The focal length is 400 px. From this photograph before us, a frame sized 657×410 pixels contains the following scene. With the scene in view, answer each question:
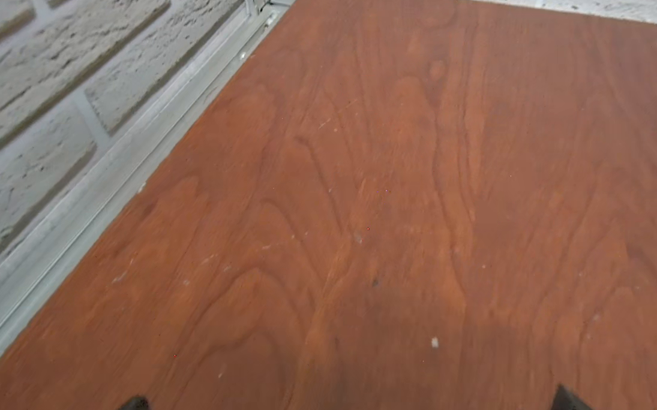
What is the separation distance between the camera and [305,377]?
173 millimetres

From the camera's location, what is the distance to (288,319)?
189 mm

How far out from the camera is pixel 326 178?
0.24m

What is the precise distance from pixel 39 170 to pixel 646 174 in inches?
14.91

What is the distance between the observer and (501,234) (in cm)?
21.0

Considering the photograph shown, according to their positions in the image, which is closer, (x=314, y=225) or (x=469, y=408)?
(x=469, y=408)

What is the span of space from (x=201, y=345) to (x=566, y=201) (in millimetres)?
202

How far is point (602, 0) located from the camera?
361 mm

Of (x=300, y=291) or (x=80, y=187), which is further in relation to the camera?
(x=80, y=187)

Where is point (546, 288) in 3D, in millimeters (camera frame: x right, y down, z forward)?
(105, 37, 189)

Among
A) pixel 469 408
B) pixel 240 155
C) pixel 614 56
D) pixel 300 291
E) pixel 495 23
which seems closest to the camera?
pixel 469 408

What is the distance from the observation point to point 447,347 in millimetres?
176

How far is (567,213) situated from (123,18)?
0.33 metres

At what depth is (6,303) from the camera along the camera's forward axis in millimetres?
252

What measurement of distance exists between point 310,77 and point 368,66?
4.6cm

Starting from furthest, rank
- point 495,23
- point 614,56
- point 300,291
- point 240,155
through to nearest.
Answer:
point 495,23
point 614,56
point 240,155
point 300,291

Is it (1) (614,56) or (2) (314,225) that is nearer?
(2) (314,225)

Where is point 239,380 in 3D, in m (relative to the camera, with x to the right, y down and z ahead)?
(-0.036, 0.067, 0.174)

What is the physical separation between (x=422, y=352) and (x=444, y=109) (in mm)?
162

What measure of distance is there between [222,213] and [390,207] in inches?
3.69

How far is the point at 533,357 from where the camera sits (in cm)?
17.1

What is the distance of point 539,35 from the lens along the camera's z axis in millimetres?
328

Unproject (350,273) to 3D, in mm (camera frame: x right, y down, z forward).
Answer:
(12, 31, 201)
